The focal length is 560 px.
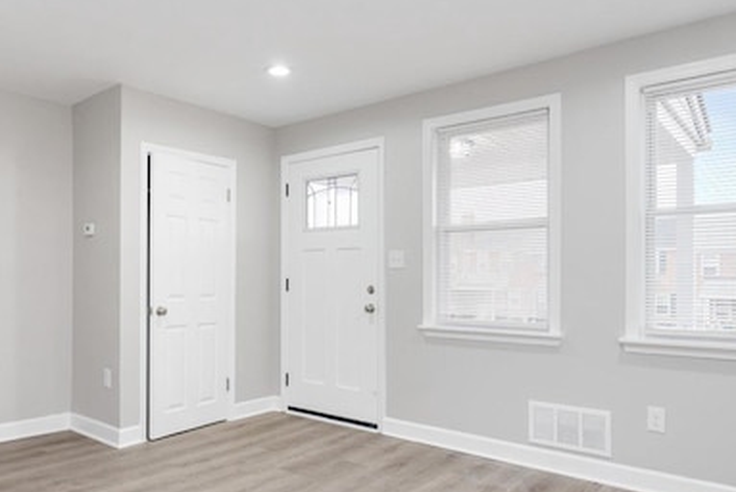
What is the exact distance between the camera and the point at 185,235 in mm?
4257

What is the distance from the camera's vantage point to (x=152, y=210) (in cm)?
401

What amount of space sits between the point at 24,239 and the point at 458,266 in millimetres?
3188

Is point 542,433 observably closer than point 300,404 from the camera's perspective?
Yes

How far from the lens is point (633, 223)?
3299mm

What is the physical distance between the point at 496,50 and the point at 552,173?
82 cm

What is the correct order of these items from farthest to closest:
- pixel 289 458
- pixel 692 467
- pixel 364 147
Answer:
pixel 364 147, pixel 289 458, pixel 692 467

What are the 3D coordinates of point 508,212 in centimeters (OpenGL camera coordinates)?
(91, 21, -381)

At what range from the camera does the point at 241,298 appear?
4689 mm

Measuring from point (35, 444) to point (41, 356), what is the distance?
2.16 ft

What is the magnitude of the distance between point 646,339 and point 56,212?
13.6 feet

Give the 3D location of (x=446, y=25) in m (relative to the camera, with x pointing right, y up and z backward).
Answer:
(0.41, 1.18, -3.16)

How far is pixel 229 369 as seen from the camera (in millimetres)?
4539

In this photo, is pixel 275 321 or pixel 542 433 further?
pixel 275 321

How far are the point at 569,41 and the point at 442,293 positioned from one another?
1766mm

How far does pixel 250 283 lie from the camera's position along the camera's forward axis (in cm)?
479

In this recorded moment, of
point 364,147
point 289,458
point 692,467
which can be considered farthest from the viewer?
point 364,147

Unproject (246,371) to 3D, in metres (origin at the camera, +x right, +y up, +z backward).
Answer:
(-1.05, -1.09, -4.71)

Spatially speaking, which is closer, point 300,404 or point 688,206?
point 688,206

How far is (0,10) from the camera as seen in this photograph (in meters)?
2.77

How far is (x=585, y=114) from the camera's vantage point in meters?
3.50

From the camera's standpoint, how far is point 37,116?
4.12 metres

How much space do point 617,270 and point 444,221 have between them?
3.94ft
